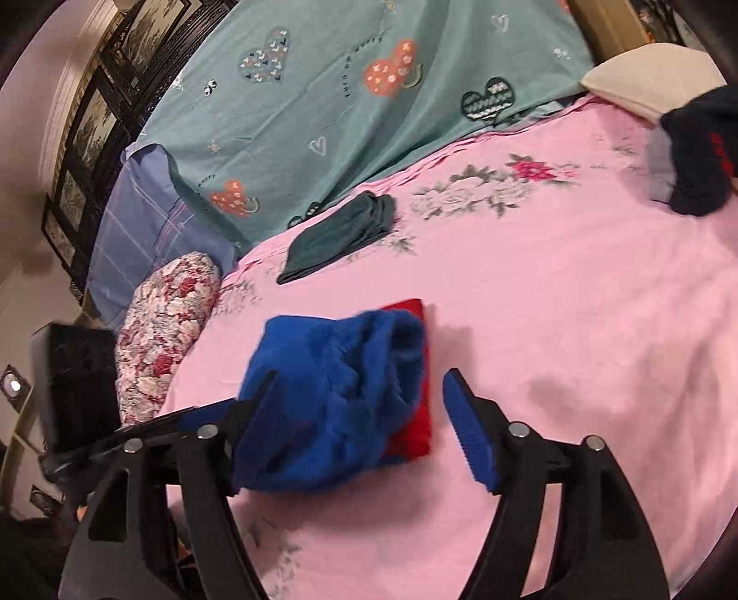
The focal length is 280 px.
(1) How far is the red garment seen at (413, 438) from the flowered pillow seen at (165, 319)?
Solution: 82.1 cm
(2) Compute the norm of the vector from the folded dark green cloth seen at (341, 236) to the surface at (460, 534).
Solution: 48.5 cm
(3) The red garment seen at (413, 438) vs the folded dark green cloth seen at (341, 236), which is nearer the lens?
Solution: the red garment
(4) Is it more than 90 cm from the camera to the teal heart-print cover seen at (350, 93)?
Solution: nope
